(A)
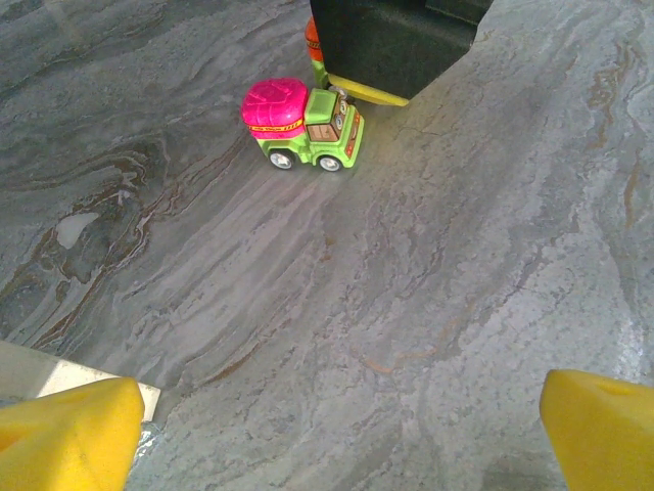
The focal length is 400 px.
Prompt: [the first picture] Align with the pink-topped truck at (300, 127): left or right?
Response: left

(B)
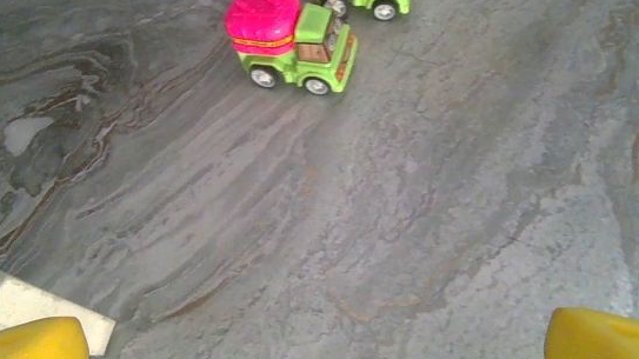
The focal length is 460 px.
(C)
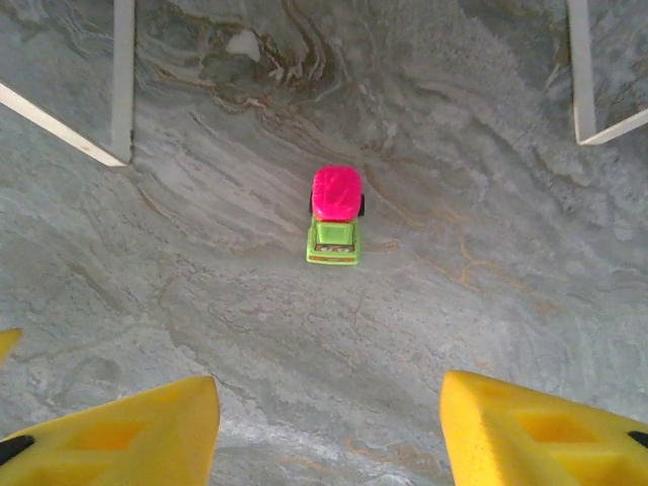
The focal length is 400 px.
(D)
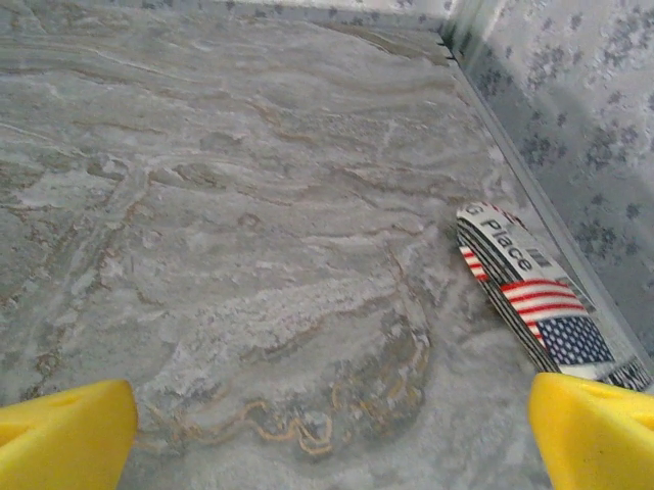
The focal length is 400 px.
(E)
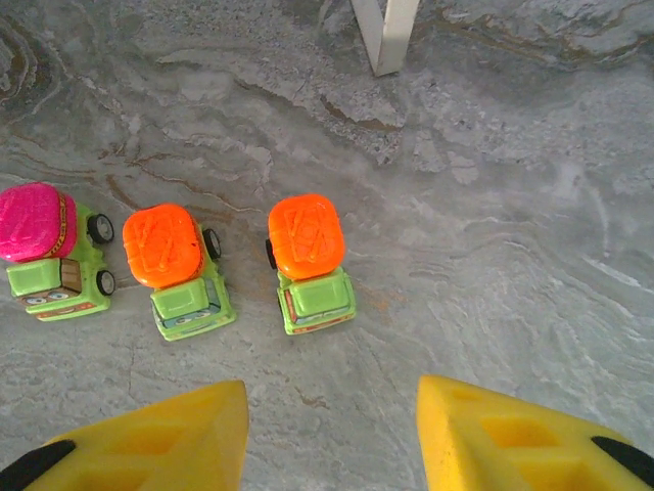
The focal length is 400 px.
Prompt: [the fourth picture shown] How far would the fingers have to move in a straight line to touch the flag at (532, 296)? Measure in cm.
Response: 18.2

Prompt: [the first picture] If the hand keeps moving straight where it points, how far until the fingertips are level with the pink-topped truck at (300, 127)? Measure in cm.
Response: 10.9

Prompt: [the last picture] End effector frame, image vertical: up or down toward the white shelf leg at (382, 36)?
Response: up

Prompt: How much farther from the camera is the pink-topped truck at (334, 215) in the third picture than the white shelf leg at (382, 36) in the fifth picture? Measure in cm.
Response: 4.8

